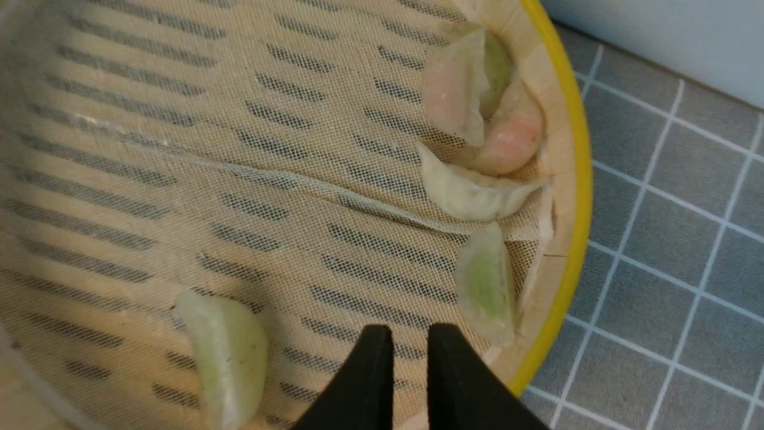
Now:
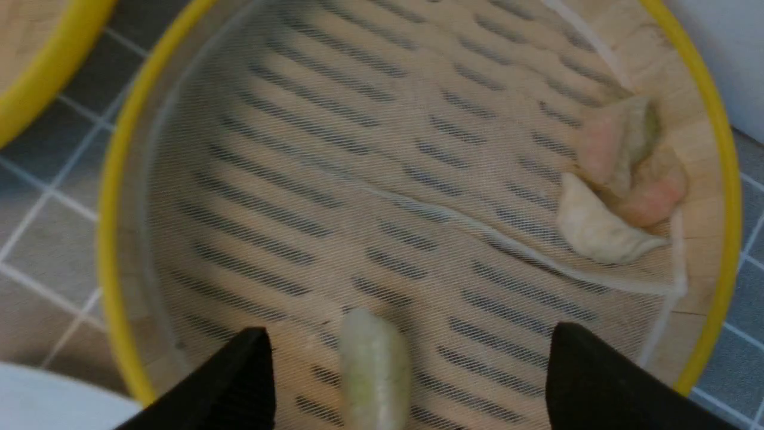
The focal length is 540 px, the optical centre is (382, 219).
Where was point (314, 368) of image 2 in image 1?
[168, 354]
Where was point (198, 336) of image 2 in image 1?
[35, 334]
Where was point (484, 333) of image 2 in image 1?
[346, 297]
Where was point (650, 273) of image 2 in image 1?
[519, 212]
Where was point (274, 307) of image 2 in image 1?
[115, 297]
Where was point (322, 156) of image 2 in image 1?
[146, 133]
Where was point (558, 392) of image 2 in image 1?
on the gripper
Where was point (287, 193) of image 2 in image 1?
[113, 178]
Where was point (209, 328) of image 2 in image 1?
[47, 325]
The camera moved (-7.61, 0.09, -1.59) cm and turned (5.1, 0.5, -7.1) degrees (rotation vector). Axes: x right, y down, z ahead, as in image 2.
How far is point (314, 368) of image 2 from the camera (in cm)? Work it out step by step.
Same point in image 1: (168, 354)
Lens distortion: small
Without the rotation = (168, 354) rotated by (-5.1, -0.5, 7.1) degrees = (139, 378)
Parallax in x = 139 - 314 = -175 px
Pixels from centre = 139 - 382 = -243 px
Depth = (focal length · move right - pixels from centre · move ahead) / parallax = (540 · (-7.61) - (-243) · (-1.59)) / (-175) = (-4109.4 - 386.37) / (-175) = -4495.77 / (-175) = 25.7 cm
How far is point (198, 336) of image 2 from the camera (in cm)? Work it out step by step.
Same point in image 1: (35, 334)
Lens distortion: small
Without the rotation = (35, 334) rotated by (-5.1, -0.5, 7.1) degrees = (6, 340)
Parallax in x = 6 - 198 = -192 px
Pixels from centre = 6 - 382 = -376 px
Depth = (focal length · move right - pixels from centre · move ahead) / parallax = (540 · (-7.61) - (-376) · (-1.59)) / (-192) = (-4109.4 - 597.84) / (-192) = -4707.24 / (-192) = 24.5 cm
